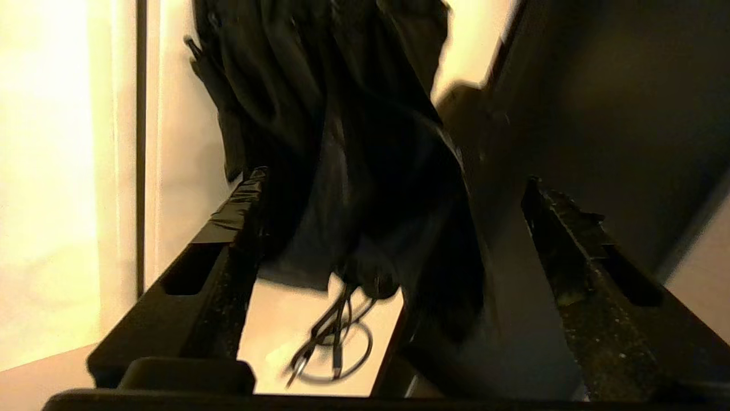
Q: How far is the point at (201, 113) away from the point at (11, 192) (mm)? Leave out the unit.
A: 170
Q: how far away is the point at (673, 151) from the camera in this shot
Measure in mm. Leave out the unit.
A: 355
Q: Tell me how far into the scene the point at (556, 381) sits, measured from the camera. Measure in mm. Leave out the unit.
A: 460
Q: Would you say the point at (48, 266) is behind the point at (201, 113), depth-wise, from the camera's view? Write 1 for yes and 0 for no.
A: 1
